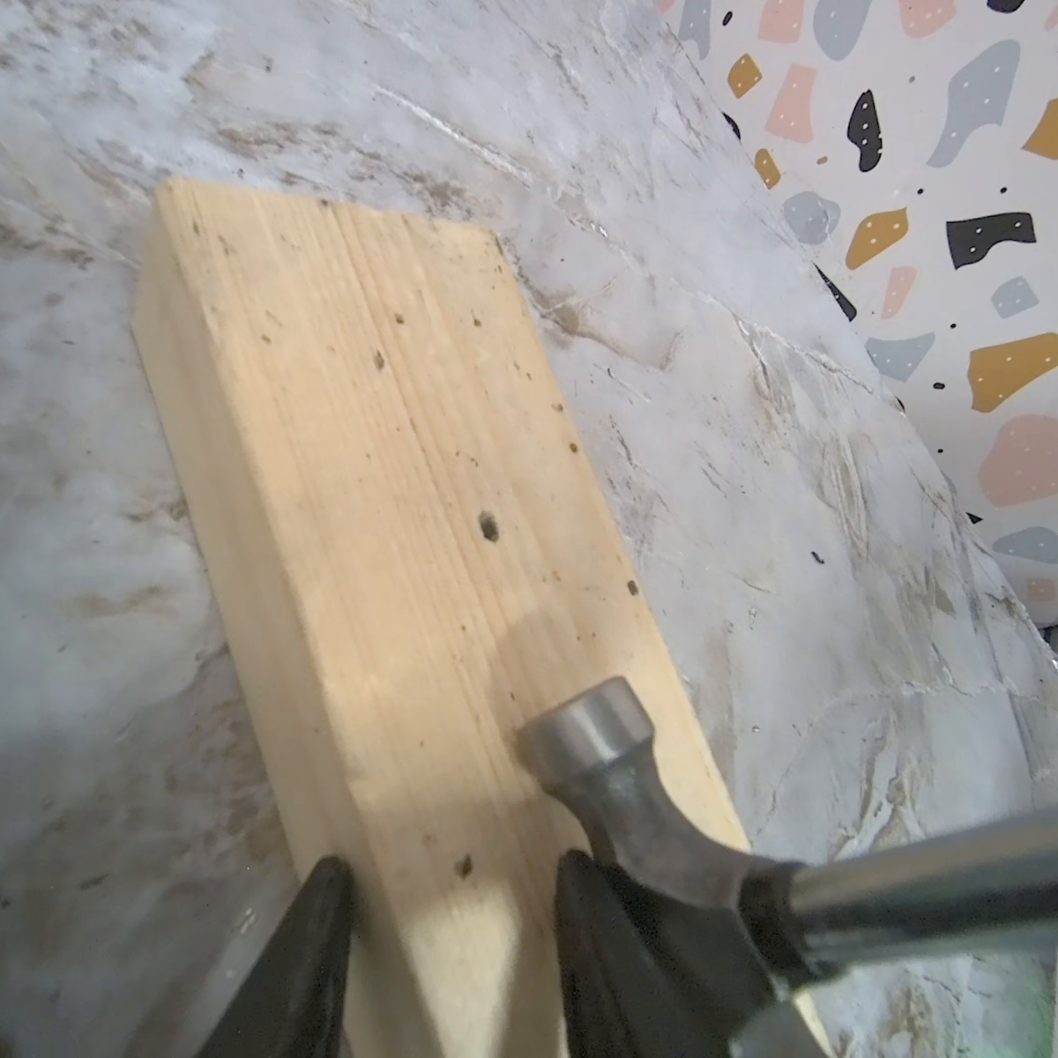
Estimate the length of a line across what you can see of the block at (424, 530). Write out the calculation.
Physical size ≈ 13.4 cm
Edges: (326, 200), (557, 976)
Size in pixels = √((557 - 326)² + (976 - 200)²) = 810 px
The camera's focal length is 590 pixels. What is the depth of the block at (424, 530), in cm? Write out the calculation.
Depth = focal length · physical size / size in pixels = 590 · 13.4 / 810 = 9.8 cm
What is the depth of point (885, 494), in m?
0.320
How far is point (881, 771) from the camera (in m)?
0.230
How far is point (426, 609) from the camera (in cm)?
10.0
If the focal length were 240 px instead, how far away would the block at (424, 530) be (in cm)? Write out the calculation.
Depth = focal length · physical size / size in pixels = 240 · 13.4 / 810 = 4.0 cm
